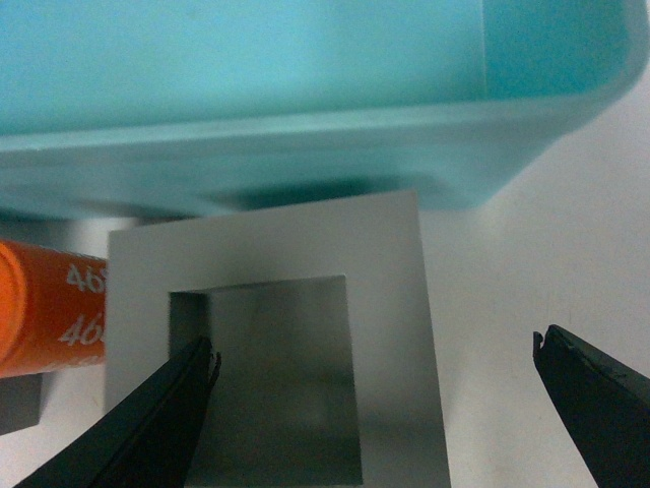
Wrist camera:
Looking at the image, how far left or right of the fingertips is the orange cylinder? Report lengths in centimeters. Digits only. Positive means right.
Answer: -9.8
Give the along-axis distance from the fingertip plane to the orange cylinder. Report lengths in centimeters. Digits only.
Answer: 3.1
